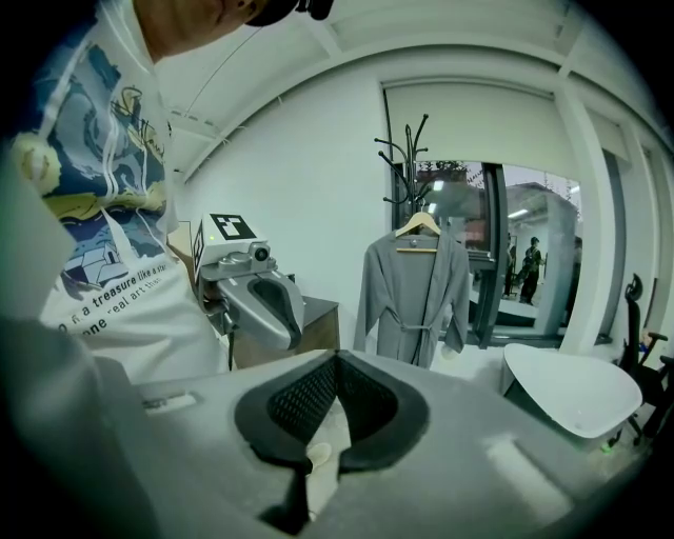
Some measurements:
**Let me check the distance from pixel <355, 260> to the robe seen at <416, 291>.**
Approx. 422 mm.

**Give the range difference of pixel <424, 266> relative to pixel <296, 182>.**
Approx. -471 mm.

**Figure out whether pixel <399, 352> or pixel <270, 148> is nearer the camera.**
Pixel <399, 352>.

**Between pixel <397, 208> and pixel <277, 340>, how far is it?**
Approx. 1021 mm.

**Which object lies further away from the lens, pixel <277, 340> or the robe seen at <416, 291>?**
The robe seen at <416, 291>.

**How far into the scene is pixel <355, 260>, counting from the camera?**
Approx. 954 mm.

